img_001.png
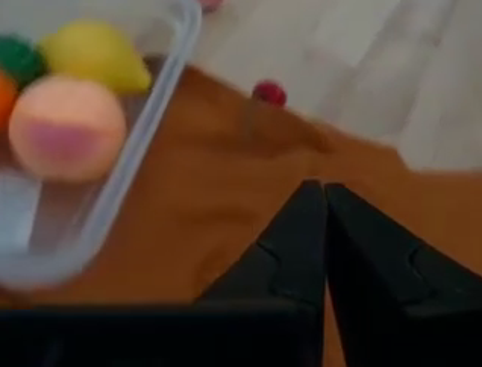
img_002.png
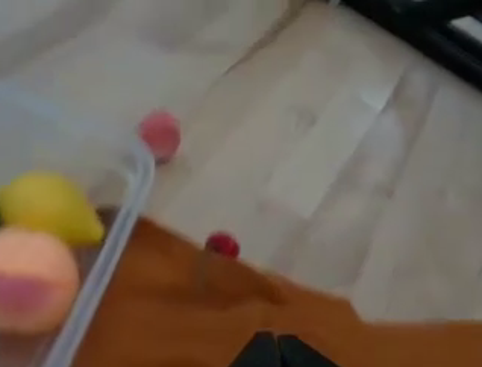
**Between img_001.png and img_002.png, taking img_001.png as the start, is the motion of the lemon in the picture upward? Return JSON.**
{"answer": "no"}

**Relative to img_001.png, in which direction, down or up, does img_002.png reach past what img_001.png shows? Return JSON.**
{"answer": "up"}

